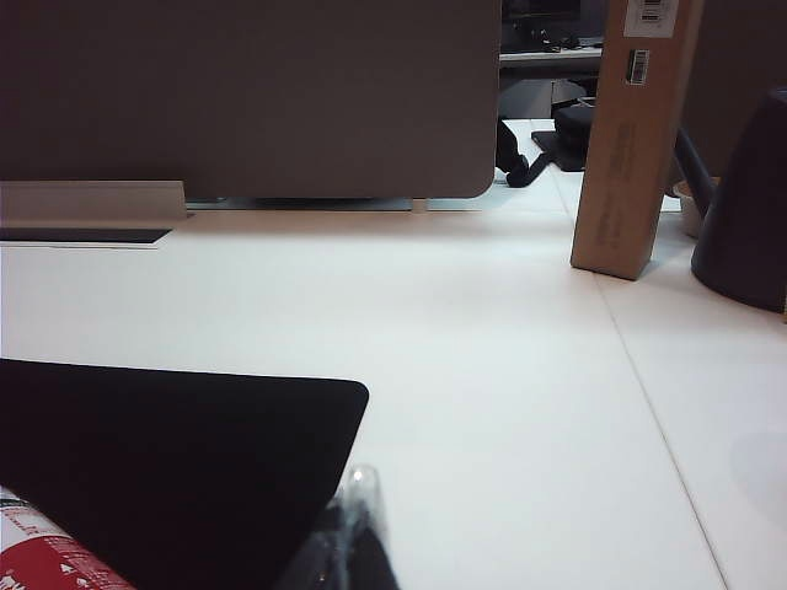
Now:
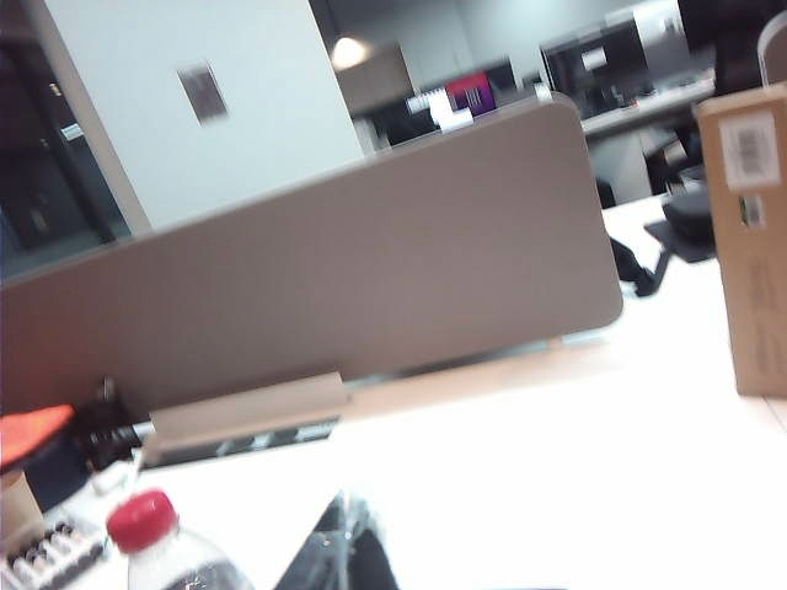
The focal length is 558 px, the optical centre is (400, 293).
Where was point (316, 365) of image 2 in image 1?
[155, 170]
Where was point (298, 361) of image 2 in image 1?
[133, 161]
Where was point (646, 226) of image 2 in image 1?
[535, 133]
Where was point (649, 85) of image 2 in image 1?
[576, 40]
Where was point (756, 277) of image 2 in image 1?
[622, 142]
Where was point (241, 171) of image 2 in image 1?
out of view
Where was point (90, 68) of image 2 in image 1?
out of view
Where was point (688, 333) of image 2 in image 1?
[543, 217]
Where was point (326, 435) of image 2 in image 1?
[149, 242]
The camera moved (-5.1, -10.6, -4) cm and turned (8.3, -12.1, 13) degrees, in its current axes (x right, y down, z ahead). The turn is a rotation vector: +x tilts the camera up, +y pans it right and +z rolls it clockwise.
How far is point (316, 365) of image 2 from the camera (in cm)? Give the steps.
In image 1: (155, 170)
Lens distortion: small
With the camera's turn undone = (155, 170) rotated by (-8.3, 12.1, -13) degrees = (277, 298)
Parallax in y = 298 - 365 = -67 px
Pixels from centre = 298 - 293 = 5 px
Depth = (focal length * move down - pixels from centre * move ahead) / parallax = (558 * (-10.6) - 5 * (-4)) / (-67) = (-5914.8 - (-20)) / (-67) = -5894.8 / (-67) = 88.0 cm
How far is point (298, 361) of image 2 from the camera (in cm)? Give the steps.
In image 1: (133, 161)
Lens distortion: small
With the camera's turn undone = (133, 161) rotated by (-8.3, 12.1, -13) degrees = (257, 295)
Parallax in y = 295 - 361 = -66 px
Pixels from centre = 295 - 293 = 2 px
Depth = (focal length * move down - pixels from centre * move ahead) / parallax = (558 * (-10.6) - 2 * (-4)) / (-66) = (-5914.8 - (-8)) / (-66) = -5906.8 / (-66) = 89.5 cm
